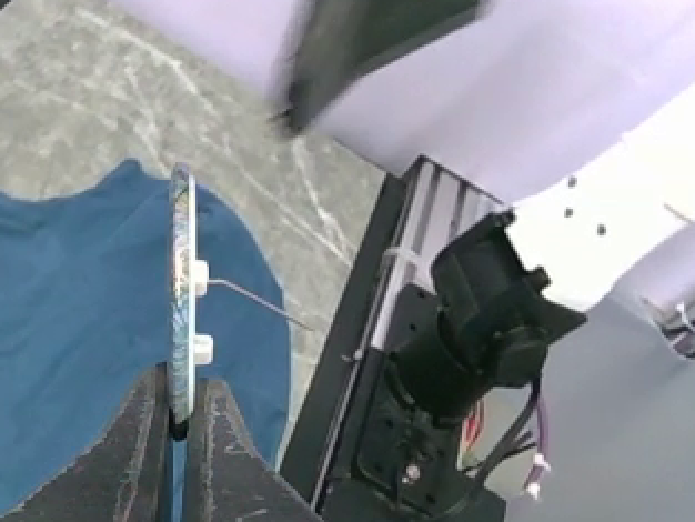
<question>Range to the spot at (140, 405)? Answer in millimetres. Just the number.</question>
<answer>124</answer>
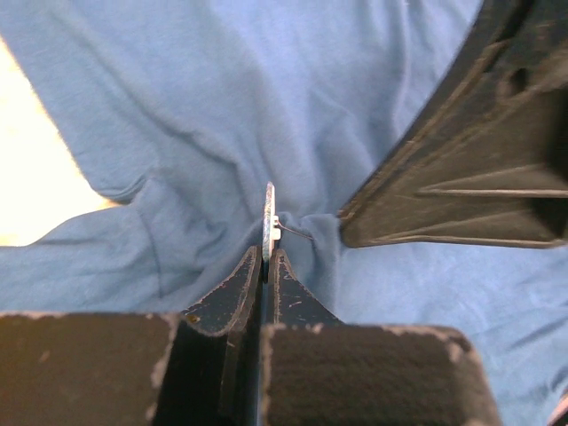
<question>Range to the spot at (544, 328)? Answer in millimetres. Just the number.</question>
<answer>292</answer>
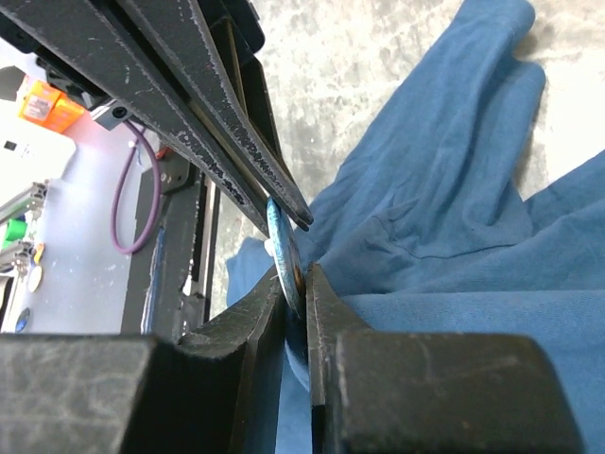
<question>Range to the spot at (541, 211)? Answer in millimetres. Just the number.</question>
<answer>195</answer>
